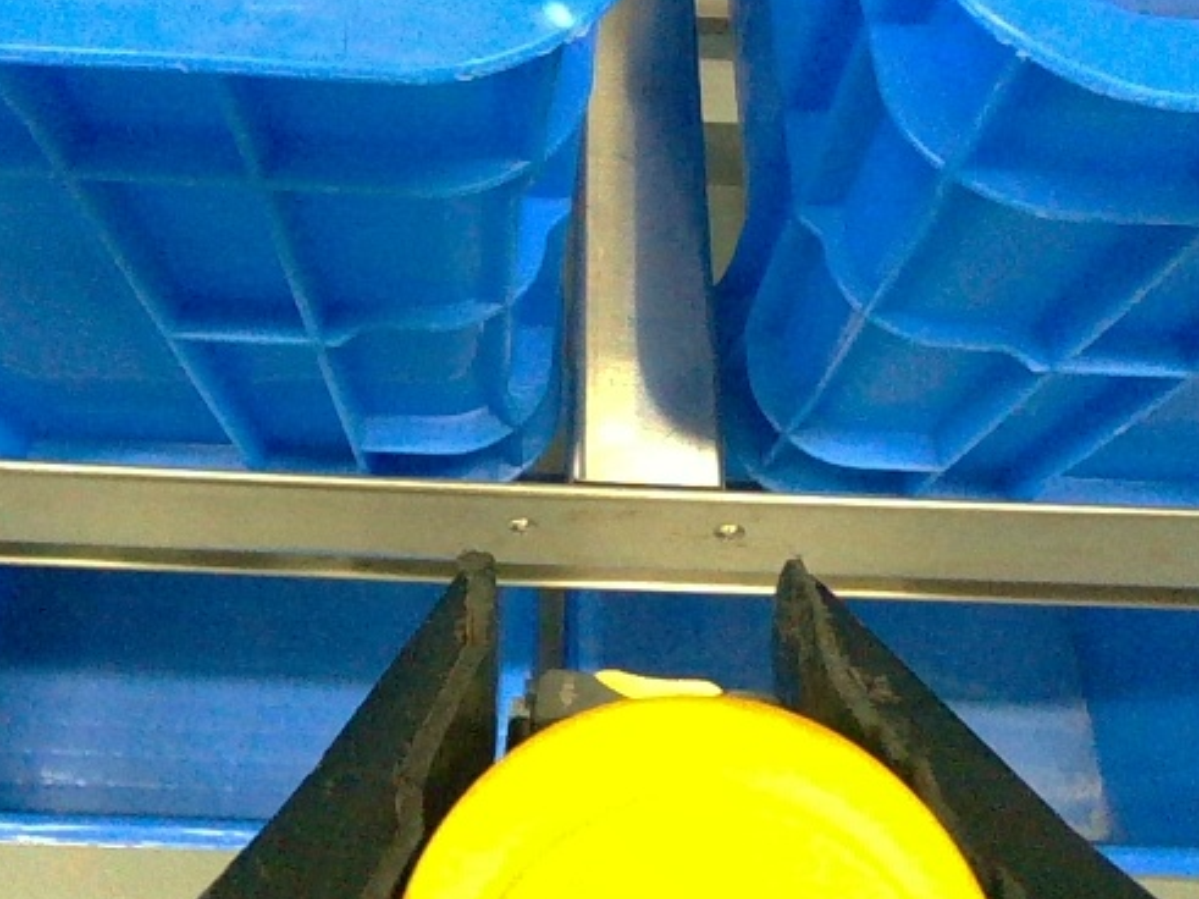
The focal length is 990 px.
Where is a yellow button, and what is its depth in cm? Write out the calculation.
Pixel: (687, 819)
Edges: (448, 819), (934, 819)
Size in pixels = 934 - 448 = 486 px
Physical size ≈ 3.2 cm
Distance from the camera = focal length · physical size / size in pixels = 990 · 3.2 / 486 = 6.5 cm
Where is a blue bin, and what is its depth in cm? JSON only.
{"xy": [1117, 709], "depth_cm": 71.4}
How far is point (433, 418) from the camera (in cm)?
23.4
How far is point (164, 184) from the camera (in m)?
0.140
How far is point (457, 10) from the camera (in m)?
0.119
